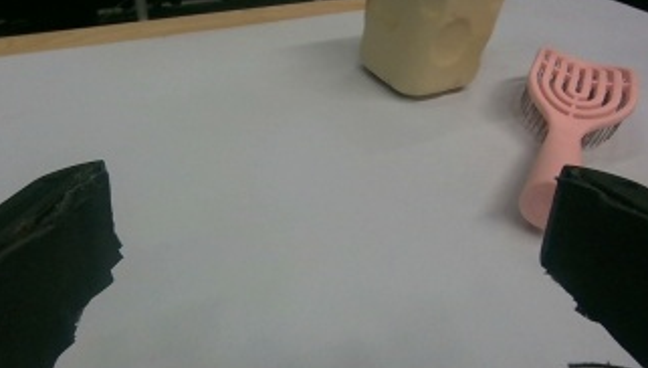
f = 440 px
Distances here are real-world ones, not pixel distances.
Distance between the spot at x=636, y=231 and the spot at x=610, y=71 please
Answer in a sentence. The distance of the spot at x=636, y=231 from the spot at x=610, y=71 is about 342 mm.
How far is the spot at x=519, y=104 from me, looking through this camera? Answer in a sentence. As far as I can tell, the spot at x=519, y=104 is 375 mm from the camera.
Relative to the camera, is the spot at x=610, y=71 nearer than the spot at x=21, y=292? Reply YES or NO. NO
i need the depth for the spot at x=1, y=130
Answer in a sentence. From the viewpoint of this photo, the spot at x=1, y=130 is 278 mm away.
